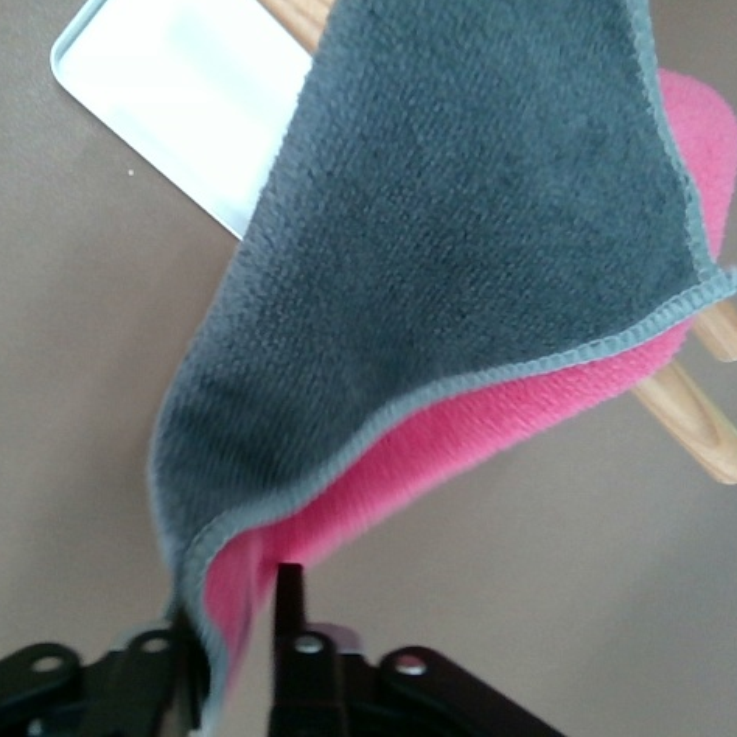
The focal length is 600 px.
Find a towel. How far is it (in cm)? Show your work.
Location: (453, 224)
Opposite edges: (150, 459), (655, 57)
Size in pixels = √((655 - 150)² + (459 - 57)²) = 645 px
Physical size ≈ 15.0 cm
Distance = focal length × physical size / size in pixels = 600 × 15.0 / 645 = 14.0 cm
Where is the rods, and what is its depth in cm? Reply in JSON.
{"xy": [702, 425], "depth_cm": 16.7}
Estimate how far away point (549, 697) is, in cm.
35.7
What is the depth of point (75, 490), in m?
0.257
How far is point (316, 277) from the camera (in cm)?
13.9
